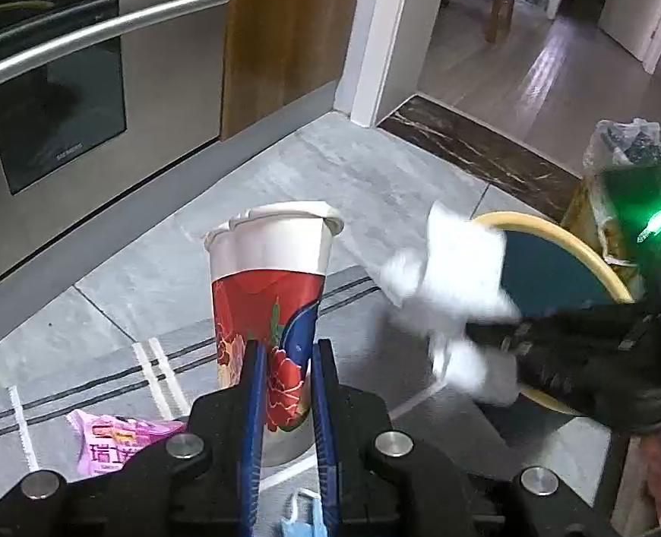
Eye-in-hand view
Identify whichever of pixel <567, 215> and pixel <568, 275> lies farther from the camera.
pixel <567, 215>
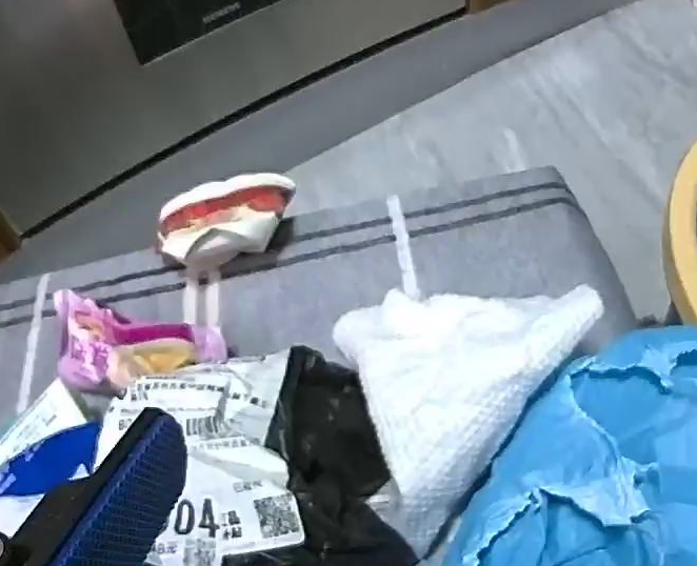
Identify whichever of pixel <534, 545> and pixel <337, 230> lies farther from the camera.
pixel <337, 230>
